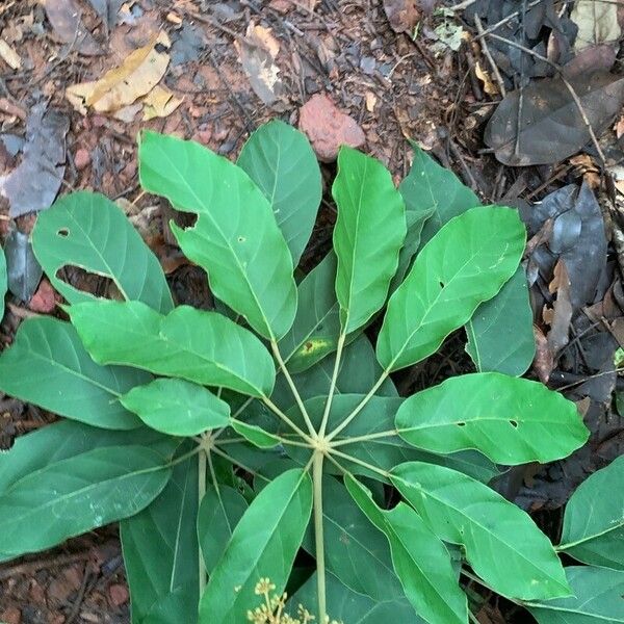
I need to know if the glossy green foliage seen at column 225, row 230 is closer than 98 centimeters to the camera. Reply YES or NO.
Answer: YES
